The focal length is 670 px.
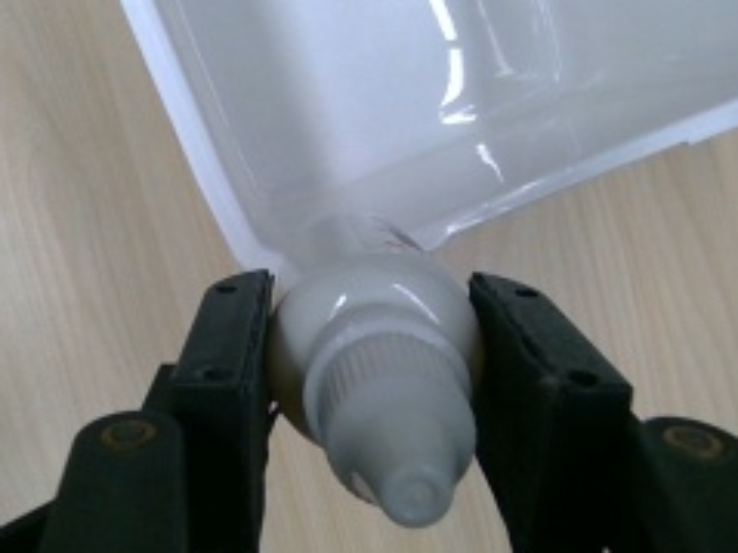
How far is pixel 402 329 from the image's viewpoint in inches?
3.43

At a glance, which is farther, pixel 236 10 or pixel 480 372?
pixel 236 10

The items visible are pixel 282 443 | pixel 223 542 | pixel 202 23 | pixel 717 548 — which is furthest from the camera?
pixel 282 443

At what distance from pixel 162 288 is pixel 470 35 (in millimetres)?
177

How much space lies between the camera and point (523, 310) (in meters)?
0.096

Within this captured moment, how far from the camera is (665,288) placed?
1.152ft

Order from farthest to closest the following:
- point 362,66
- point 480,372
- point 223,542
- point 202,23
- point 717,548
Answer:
point 362,66 → point 202,23 → point 480,372 → point 223,542 → point 717,548

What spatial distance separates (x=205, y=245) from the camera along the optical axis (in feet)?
0.955

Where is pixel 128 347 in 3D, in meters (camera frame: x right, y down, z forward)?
(-0.108, 0.032, 0.291)

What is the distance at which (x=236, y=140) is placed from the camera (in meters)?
0.285

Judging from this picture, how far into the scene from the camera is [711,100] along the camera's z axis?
203 millimetres

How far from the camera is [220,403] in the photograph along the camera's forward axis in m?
0.074

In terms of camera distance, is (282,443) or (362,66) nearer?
(362,66)

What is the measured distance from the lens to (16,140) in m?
0.263

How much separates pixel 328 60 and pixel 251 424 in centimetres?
24.0

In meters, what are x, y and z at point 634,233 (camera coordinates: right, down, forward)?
(0.128, -0.021, 0.341)

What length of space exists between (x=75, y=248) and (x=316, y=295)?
0.716 feet

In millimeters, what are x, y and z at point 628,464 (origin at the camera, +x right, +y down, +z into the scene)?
(28, 20, 75)

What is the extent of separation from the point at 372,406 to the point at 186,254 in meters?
0.229

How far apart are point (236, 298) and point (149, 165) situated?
0.198 meters

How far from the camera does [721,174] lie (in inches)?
13.62

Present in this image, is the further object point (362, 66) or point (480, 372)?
point (362, 66)

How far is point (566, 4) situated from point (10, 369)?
0.959 feet
